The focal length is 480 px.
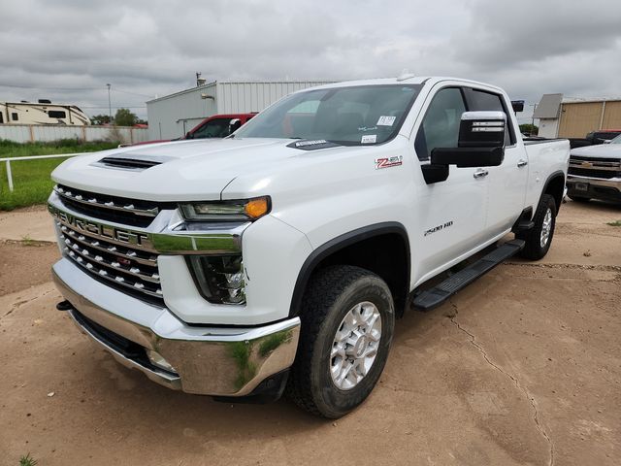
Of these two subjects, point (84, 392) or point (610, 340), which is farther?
point (610, 340)

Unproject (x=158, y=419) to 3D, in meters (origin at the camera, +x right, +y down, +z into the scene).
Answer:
(-0.85, 1.05, 2.67)

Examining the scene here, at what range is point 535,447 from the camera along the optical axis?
2426 millimetres

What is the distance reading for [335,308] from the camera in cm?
234

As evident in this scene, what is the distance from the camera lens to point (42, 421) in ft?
8.73

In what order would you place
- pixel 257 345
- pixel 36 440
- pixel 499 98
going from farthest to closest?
pixel 499 98, pixel 36 440, pixel 257 345

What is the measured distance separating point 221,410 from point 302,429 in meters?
0.51

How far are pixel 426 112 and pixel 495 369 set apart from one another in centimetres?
177

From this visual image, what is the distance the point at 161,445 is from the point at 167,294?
36.8 inches

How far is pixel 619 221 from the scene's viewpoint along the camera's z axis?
25.7 feet

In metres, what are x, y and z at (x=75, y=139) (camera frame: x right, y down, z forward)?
(-15.73, -6.26, 31.84)

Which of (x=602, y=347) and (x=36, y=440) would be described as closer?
(x=36, y=440)

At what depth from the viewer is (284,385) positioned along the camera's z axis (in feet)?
7.34

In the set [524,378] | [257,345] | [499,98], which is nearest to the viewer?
[257,345]

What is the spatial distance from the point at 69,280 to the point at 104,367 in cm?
87

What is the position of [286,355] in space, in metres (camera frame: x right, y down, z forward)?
(-0.11, 0.55, 2.13)

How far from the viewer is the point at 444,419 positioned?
264cm

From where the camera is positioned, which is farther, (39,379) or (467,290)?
(467,290)

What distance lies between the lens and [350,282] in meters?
2.46

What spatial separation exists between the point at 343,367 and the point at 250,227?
3.46ft

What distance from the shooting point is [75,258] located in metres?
2.76

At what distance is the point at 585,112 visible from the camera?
97.8 ft

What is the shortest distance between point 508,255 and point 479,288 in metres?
0.49
